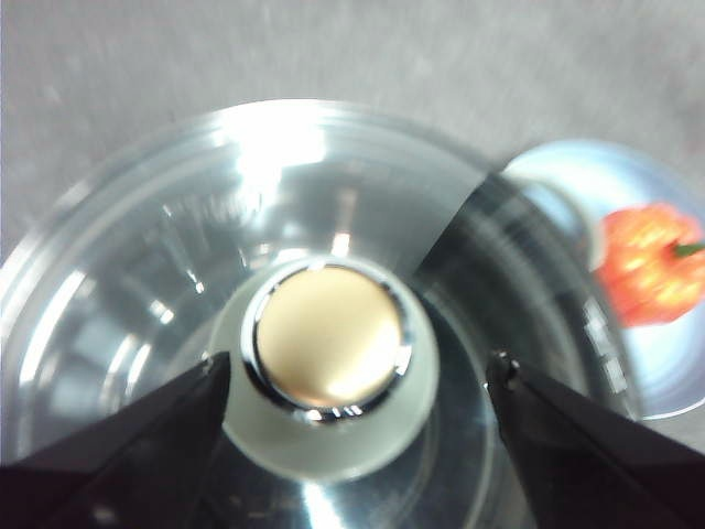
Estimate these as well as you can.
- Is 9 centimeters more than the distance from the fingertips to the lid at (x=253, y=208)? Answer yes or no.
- no
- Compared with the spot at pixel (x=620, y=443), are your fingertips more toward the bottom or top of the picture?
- top
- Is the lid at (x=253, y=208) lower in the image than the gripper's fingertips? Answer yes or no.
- no
